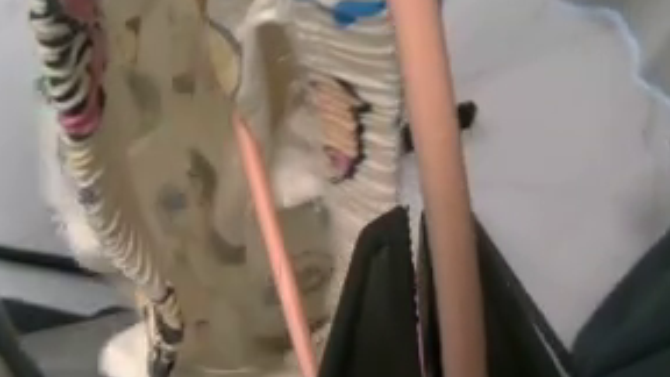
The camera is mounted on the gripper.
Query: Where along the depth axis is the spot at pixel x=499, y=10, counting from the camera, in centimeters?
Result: The camera is 145.4 centimeters from the spot at pixel x=499, y=10.
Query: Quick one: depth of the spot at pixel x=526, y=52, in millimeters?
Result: 1418 millimeters from the camera.
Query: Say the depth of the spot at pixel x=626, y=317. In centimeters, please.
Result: The depth is 63.2 centimeters.
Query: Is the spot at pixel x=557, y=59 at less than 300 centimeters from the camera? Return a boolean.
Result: True
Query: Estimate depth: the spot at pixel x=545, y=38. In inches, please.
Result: Estimated at 56.8 inches.
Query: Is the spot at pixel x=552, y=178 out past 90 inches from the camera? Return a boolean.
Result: False
